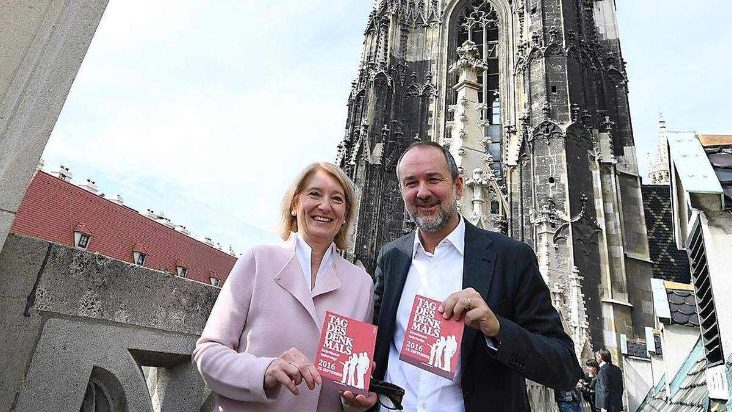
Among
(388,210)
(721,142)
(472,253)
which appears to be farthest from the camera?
(388,210)

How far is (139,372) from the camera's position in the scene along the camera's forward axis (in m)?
1.72

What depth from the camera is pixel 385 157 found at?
1716cm

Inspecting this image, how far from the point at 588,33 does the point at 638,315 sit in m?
9.88

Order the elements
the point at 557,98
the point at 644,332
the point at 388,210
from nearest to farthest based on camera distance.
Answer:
the point at 644,332 < the point at 557,98 < the point at 388,210

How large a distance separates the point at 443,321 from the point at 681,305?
6.52 m

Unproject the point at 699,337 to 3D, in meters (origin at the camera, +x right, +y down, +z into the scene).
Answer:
(3.76, 1.48, 5.08)

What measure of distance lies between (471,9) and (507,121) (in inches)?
275

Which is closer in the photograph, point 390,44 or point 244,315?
point 244,315

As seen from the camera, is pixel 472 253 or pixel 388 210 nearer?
pixel 472 253

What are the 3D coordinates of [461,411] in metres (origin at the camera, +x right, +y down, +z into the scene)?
(0.32, 0.68, 1.49)

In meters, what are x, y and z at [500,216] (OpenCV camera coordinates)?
(2.30, 0.18, 7.70)

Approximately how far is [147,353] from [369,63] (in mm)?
17967

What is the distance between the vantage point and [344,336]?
132 centimetres

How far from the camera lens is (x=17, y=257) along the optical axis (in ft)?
4.46

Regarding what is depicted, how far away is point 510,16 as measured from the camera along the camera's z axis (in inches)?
761

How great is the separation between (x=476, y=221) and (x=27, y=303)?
4.52m

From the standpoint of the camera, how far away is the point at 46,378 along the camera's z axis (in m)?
1.46

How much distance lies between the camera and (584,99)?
47.6ft

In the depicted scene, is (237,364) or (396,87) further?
(396,87)

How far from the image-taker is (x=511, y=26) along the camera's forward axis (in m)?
19.0

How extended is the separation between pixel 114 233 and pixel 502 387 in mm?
22216

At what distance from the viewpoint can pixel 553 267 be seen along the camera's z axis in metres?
10.3
